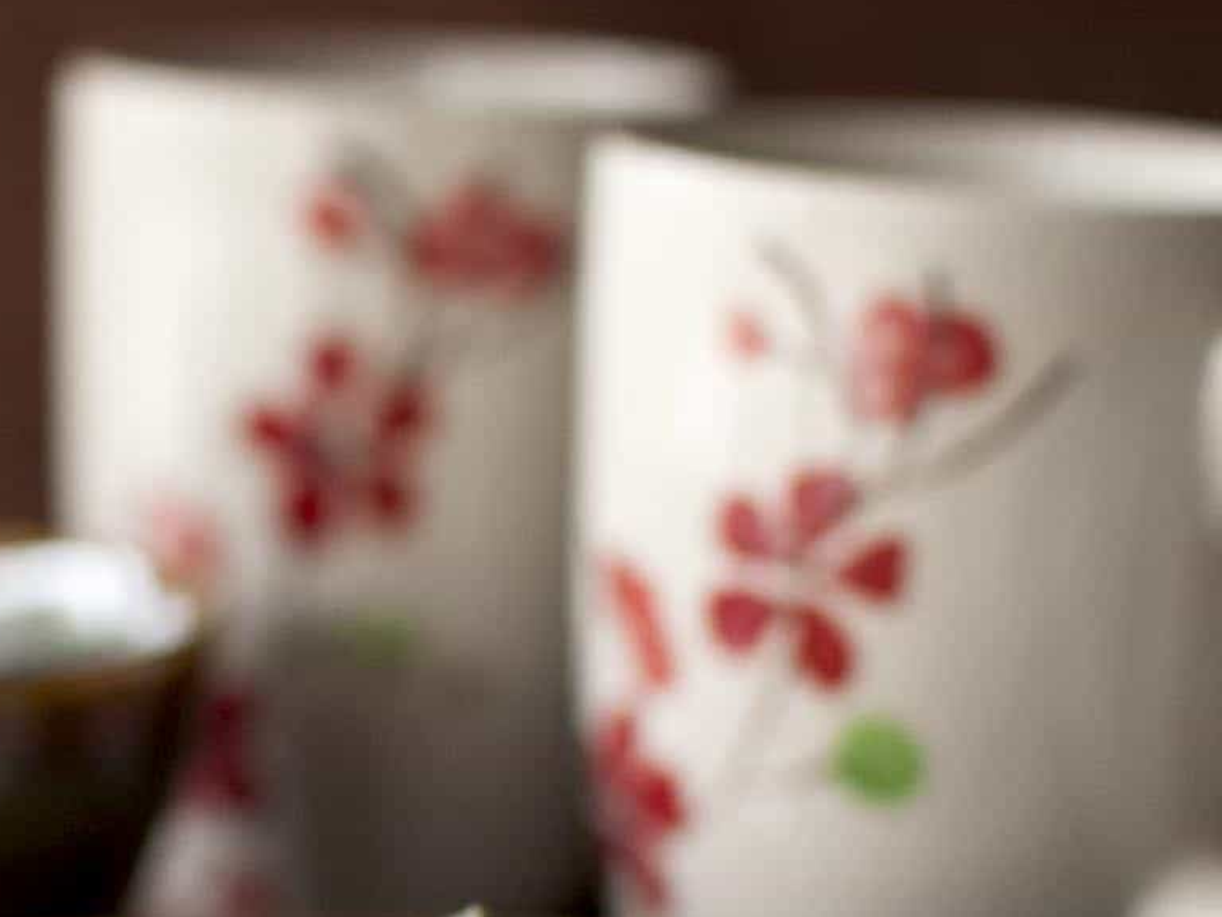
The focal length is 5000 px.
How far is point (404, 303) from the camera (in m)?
0.58
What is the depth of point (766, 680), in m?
0.54
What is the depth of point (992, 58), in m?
0.66
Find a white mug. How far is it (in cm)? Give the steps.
Pixel: (341, 441)
Edge pixels: (323, 45), (374, 898)
Span in pixels = √((374 - 323)² + (898 - 45)²) = 855 px
Physical span ≈ 10.1 cm
Distance = focal length · physical span / span in pixels = 5000 · 10.1 / 855 = 59.1 cm
